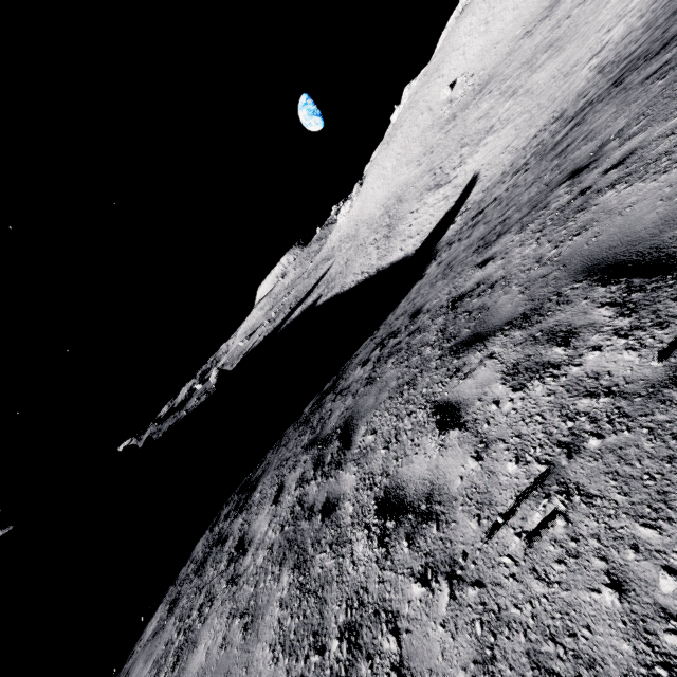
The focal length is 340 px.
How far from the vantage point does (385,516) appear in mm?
3146

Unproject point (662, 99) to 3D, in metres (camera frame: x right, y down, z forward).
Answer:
(4.54, -3.34, 4.74)

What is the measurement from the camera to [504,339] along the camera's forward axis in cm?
348

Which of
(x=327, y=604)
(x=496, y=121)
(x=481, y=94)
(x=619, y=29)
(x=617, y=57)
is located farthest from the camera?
(x=481, y=94)

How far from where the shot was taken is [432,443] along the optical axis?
330 cm

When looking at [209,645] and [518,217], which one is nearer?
[209,645]

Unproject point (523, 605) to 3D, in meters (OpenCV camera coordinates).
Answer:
(0.93, 1.35, 1.71)

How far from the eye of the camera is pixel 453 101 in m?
54.5

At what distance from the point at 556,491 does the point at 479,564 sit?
0.64 meters

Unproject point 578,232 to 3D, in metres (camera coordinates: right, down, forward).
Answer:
(2.81, -1.25, 3.97)

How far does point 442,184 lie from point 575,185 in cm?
3623

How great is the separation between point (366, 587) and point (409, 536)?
55 centimetres

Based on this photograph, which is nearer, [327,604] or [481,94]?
[327,604]

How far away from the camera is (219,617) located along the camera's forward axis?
446 cm

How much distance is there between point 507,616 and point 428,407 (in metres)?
2.19

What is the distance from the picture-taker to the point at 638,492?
1619 mm

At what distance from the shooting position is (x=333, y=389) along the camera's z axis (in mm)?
10453

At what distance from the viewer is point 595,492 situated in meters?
1.78

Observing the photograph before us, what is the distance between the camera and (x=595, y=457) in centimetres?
190

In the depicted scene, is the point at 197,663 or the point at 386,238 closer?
the point at 197,663

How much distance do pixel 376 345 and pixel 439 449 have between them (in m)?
7.35

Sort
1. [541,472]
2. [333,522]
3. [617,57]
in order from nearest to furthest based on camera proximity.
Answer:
[541,472] → [333,522] → [617,57]

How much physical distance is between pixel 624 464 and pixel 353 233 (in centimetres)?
7638
